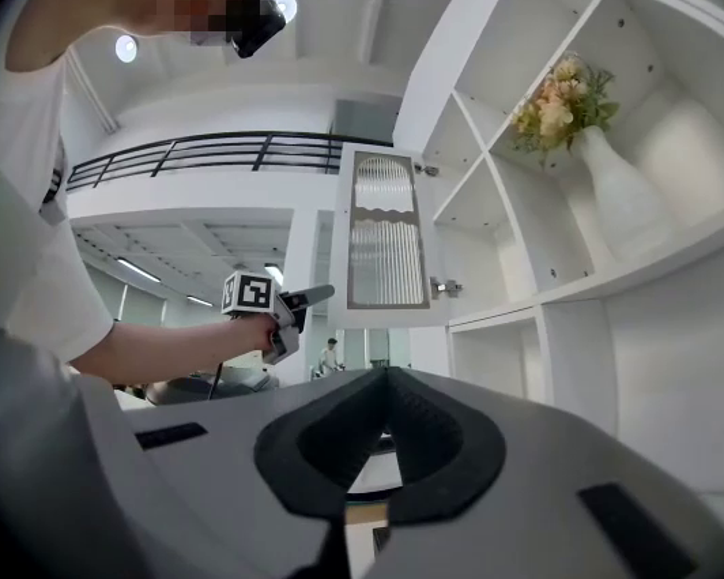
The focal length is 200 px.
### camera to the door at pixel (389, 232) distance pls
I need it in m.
0.55

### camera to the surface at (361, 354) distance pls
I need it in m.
6.51

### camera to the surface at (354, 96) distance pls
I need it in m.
2.56

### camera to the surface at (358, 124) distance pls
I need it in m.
3.07

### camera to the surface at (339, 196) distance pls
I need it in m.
0.57

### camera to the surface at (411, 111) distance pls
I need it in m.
1.41

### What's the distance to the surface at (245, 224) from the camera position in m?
2.32

